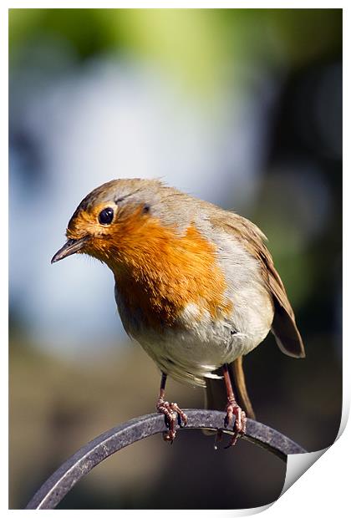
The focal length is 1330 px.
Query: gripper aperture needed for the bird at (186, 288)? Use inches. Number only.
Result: 2.5
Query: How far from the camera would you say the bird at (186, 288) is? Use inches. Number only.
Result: 19.8
